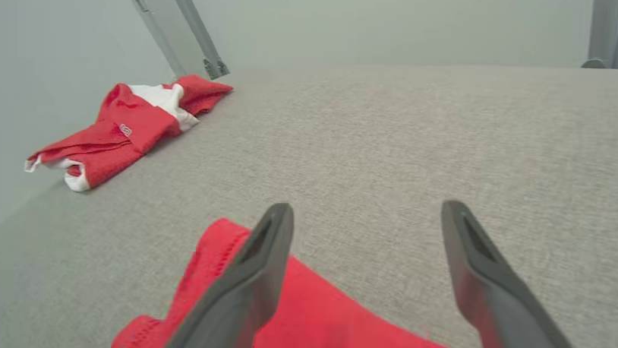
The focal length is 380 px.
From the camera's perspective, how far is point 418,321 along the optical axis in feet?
0.546

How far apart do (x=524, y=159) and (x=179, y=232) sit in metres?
0.250

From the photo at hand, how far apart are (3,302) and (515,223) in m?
0.389

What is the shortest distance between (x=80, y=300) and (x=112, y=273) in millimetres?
27

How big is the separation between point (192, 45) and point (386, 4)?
60.7 cm

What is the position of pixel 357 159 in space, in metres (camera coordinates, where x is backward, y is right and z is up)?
(-0.282, 0.037, 0.010)

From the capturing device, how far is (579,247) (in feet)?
0.538

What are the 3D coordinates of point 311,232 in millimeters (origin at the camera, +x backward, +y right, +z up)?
(-239, 2, -37)

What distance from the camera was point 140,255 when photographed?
0.957 ft

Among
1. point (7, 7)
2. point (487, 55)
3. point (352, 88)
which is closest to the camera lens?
point (352, 88)

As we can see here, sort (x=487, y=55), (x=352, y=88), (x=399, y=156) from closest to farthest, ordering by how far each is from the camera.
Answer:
(x=399, y=156), (x=352, y=88), (x=487, y=55)

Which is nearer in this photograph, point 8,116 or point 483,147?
point 483,147

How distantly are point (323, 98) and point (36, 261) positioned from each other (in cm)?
30.3

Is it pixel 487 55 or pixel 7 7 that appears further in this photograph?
pixel 7 7

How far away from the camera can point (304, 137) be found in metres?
0.338

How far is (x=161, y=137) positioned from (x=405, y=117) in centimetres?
28.6

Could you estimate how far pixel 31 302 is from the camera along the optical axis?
30.3 cm

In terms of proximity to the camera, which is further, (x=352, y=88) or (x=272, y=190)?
(x=352, y=88)

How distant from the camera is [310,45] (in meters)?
0.834

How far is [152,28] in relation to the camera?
39.83 inches

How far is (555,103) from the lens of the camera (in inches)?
9.98

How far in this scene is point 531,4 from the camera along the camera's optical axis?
51.6 centimetres

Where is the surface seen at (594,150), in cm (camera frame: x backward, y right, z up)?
(-20.7, 17.3, 1.5)
